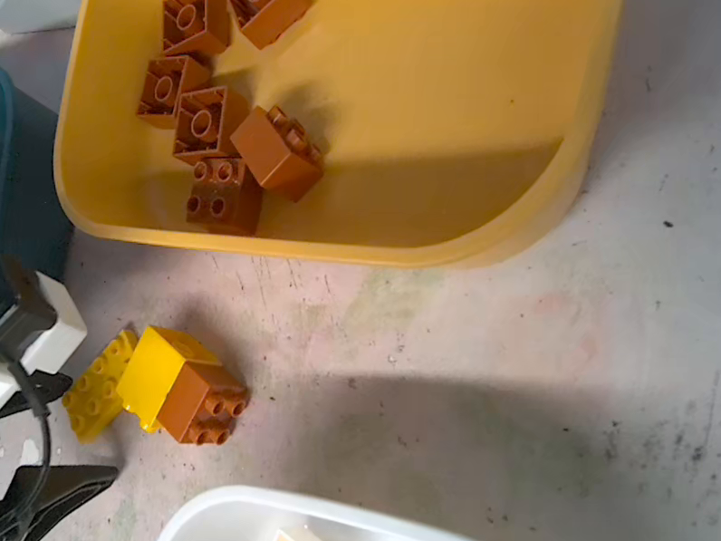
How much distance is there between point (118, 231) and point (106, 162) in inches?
2.77

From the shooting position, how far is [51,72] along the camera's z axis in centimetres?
41.9

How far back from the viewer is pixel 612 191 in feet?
0.844

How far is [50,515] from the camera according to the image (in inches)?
11.18

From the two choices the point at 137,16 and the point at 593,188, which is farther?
the point at 137,16

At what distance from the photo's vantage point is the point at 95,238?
1.200 ft

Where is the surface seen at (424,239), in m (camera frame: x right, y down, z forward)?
(0.022, -0.011, 0.277)

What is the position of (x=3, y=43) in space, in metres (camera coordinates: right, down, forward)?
(-0.293, -0.179, 0.456)

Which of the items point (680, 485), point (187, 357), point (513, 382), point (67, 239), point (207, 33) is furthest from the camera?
point (67, 239)

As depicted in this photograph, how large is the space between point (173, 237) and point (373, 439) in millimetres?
118

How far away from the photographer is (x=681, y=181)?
25.0 centimetres

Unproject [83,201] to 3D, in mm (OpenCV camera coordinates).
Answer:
(-142, -34, 293)

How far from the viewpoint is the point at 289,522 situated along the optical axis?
0.849 ft

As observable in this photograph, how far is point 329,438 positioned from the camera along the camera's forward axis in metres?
0.280

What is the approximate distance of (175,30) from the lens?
34.0cm

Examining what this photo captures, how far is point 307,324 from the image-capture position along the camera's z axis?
0.968 ft

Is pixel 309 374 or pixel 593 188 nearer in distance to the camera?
pixel 593 188

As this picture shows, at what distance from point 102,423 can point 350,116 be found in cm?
20.8

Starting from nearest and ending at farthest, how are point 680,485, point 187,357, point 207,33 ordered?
1. point 680,485
2. point 187,357
3. point 207,33

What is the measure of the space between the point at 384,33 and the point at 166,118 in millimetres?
117

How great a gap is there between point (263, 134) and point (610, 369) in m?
0.161

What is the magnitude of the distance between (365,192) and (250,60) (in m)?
0.103

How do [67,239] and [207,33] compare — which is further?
[67,239]
